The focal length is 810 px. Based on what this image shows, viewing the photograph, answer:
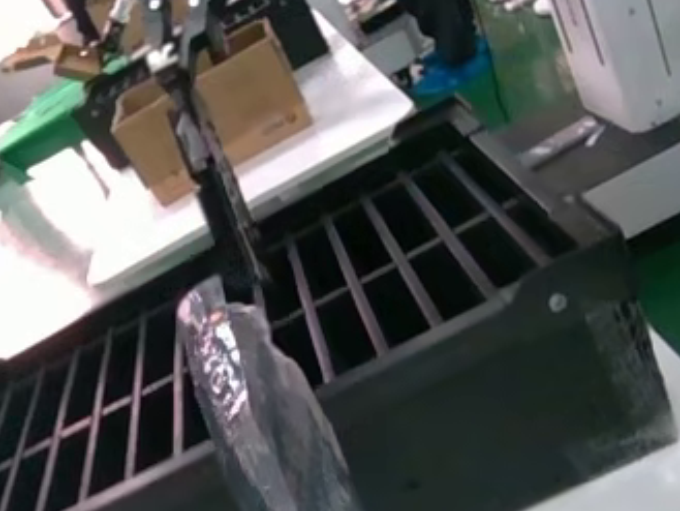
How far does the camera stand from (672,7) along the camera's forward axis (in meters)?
1.69

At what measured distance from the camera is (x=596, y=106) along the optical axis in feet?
6.37

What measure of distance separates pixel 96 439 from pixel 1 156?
2.62 metres

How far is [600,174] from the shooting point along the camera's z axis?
1.73 m

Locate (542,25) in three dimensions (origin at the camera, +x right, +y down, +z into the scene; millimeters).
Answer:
(802, -914, 3428)

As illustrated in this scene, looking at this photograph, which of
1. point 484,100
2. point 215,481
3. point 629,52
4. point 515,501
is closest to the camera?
point 215,481

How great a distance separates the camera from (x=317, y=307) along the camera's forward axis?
2.040 ft

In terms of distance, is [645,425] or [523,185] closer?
[645,425]

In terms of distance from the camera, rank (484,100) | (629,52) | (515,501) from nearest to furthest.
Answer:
(515,501)
(629,52)
(484,100)

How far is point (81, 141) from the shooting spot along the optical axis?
3.08 metres

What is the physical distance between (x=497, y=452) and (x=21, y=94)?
24.194 feet

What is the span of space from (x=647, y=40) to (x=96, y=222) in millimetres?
3272

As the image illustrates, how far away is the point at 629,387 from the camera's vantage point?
50.9 centimetres

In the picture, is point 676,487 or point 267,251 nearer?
point 676,487

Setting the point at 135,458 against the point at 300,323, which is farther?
the point at 300,323

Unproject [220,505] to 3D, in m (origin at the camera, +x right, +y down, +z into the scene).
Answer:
(-0.075, 0.156, 0.493)

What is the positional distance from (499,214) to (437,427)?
0.18 metres

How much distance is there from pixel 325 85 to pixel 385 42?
1924 millimetres

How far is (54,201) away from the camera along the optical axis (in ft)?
16.82

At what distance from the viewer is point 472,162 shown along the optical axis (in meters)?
0.71

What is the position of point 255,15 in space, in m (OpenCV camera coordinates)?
(-0.177, -0.491, 1.696)

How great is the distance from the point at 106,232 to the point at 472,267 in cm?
100.5

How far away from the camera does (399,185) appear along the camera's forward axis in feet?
2.42
